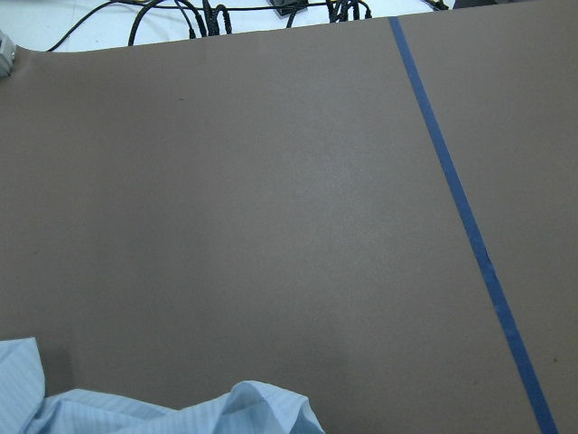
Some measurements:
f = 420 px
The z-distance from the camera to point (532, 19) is 42.4 centimeters.
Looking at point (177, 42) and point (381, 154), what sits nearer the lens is point (381, 154).
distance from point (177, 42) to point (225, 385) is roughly 32.5 centimeters
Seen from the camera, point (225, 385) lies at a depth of 26.4 centimeters.
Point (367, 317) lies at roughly 28.3 centimeters from the camera.
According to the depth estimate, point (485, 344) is 27.3 centimeters from the camera.
